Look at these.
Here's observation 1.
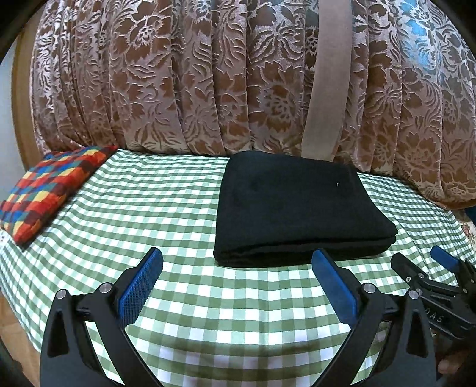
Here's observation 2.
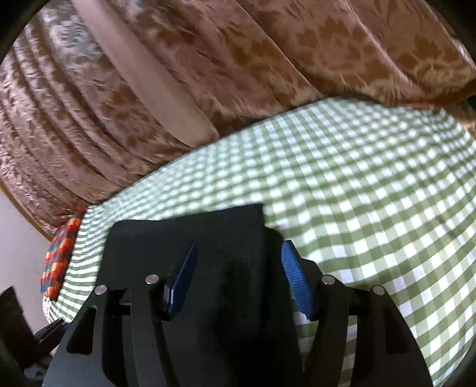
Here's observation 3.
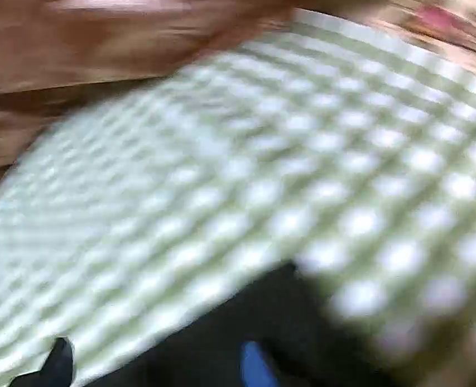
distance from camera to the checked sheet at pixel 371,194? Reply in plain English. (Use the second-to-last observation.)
19.2 cm or so.
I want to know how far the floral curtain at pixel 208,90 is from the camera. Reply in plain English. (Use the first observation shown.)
Its depth is about 38.5 cm.
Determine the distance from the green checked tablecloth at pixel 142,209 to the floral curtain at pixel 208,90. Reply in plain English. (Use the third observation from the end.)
Best guess: 31.2 cm.
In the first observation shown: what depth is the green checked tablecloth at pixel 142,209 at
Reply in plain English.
About 33.0 cm.
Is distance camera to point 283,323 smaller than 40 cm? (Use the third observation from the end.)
Yes.
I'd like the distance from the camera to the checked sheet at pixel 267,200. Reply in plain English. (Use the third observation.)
About 19.6 cm.
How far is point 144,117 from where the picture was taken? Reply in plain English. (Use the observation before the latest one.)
It's roughly 38.2 cm from the lens.
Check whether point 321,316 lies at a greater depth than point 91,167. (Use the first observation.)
No.
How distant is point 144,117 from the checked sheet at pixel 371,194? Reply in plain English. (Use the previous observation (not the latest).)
It's about 49.3 cm.
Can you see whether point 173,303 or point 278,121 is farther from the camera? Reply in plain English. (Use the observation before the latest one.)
Point 278,121 is further away.
